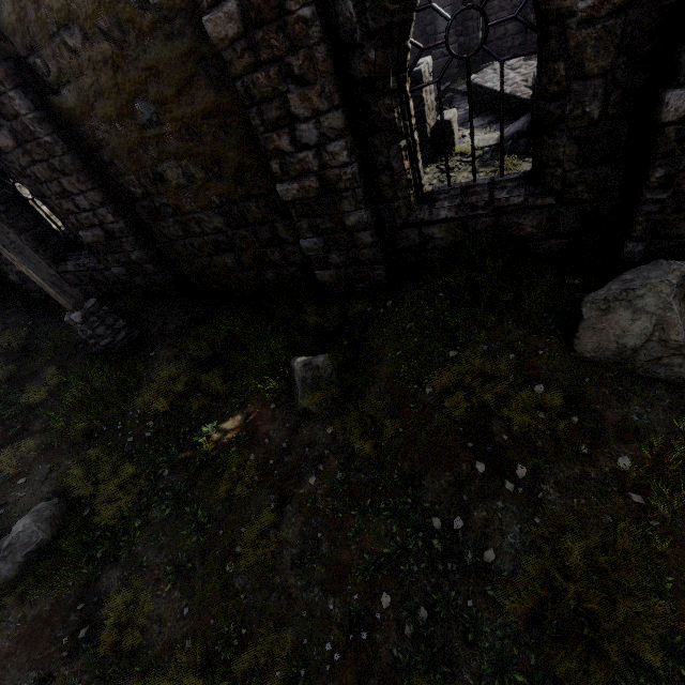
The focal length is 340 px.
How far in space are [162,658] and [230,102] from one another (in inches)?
277

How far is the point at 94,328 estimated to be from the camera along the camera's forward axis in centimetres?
702

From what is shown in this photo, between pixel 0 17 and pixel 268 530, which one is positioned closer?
pixel 268 530

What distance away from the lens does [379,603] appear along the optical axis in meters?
3.57

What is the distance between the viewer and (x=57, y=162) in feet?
20.8

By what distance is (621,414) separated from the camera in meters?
3.48

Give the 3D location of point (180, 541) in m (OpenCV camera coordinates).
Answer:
(-2.17, 2.65, 4.58)

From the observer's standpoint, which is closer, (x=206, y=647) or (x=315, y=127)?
(x=206, y=647)

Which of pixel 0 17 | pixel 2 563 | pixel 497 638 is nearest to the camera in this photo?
pixel 497 638

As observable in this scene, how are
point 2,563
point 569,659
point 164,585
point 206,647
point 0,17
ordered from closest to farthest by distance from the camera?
point 569,659
point 206,647
point 164,585
point 2,563
point 0,17

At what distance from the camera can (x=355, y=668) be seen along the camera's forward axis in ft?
10.9

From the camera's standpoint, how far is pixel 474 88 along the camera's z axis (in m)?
10.6

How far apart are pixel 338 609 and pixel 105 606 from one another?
10.0 feet

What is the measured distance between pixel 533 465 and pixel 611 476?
64 cm

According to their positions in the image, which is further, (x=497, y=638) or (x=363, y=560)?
(x=363, y=560)

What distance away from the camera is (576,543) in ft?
9.44

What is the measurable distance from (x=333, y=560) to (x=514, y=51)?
1918 cm

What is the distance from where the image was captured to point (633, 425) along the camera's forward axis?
3.39 metres

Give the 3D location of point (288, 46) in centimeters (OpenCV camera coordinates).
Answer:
(-63, -343, 396)

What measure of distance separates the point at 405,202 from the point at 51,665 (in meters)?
7.45

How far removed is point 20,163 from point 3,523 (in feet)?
21.4

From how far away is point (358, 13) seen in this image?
3812 mm

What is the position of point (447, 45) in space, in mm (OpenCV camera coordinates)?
(1243, -3503, 4039)
